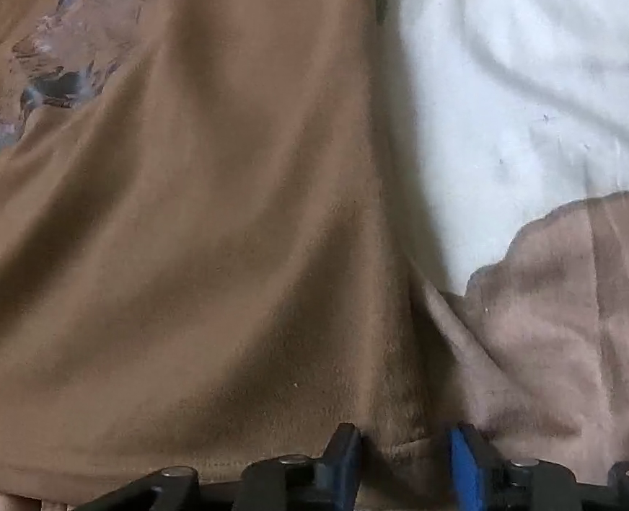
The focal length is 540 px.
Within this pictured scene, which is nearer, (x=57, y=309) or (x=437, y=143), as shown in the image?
(x=437, y=143)

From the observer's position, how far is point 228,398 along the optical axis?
0.164 metres

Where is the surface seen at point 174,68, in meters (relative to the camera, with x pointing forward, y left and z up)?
(0.268, 0.076, 0.099)

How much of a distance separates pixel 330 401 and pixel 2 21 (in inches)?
25.14

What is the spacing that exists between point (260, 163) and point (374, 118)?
4.6cm

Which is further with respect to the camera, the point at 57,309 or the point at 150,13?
the point at 150,13

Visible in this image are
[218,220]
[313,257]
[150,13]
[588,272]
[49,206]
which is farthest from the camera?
[150,13]

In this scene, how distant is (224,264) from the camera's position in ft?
0.612

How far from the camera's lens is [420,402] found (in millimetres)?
141

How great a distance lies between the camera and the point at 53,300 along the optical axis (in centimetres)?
22.8

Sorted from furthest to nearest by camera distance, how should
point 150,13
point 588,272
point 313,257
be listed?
point 150,13, point 313,257, point 588,272

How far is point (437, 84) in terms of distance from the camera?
194 mm

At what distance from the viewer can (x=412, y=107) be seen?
19.4cm

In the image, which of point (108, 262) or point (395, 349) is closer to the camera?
point (395, 349)

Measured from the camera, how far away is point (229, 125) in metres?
0.236

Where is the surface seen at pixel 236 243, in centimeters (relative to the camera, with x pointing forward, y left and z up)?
(18.7, 2.7, 0.5)

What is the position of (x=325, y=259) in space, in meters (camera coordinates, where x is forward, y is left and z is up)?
(0.166, -0.003, -0.001)

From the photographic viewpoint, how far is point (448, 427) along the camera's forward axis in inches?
5.48

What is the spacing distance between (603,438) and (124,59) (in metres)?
0.336

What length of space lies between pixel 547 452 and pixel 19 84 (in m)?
0.488

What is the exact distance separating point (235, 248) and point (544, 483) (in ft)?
0.435

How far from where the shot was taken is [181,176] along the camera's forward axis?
0.715 feet

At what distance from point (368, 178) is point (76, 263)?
138 mm
